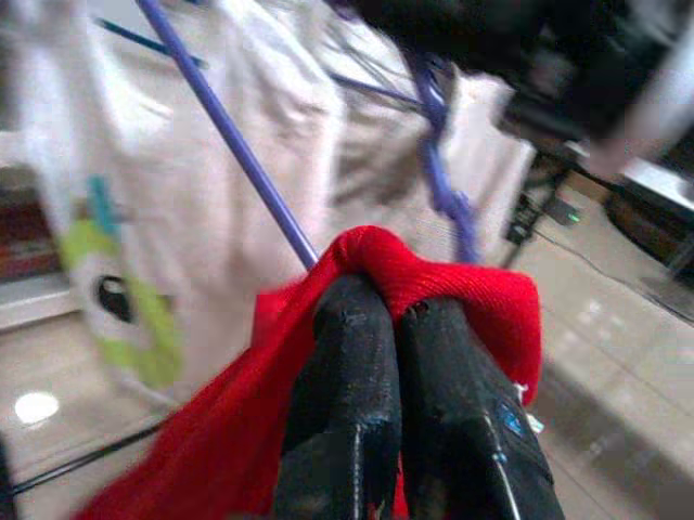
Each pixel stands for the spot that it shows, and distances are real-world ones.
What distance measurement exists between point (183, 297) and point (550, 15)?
0.52 meters

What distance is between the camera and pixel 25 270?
93.2 cm

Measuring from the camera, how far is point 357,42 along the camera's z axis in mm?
524

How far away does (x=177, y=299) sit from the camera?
0.55 m

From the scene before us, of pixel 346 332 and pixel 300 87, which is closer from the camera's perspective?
pixel 346 332

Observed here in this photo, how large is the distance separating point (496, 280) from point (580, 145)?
7.0 centimetres

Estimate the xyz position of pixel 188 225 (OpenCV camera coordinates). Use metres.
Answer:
(-0.179, -0.038, 0.481)

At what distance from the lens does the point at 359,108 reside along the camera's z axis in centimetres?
56.0

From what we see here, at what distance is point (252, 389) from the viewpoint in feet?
0.34

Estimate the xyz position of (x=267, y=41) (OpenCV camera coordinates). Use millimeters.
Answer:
(-71, -183, 367)

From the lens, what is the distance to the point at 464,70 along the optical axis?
0.14 metres

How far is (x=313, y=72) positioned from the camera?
1.237ft

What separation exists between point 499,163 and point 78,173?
0.57 m

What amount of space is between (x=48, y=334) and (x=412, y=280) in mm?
1070

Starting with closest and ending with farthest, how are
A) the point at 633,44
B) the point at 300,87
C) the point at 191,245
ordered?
1. the point at 633,44
2. the point at 300,87
3. the point at 191,245

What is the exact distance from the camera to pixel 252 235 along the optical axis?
18.32 inches

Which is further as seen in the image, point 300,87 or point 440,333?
point 300,87

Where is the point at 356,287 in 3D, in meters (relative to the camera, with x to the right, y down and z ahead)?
(0.001, 0.005, 0.080)

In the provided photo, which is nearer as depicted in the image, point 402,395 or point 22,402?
point 402,395

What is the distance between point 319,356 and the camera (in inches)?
2.65

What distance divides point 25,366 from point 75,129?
66.3 cm

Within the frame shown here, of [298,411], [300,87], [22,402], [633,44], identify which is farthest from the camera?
[22,402]
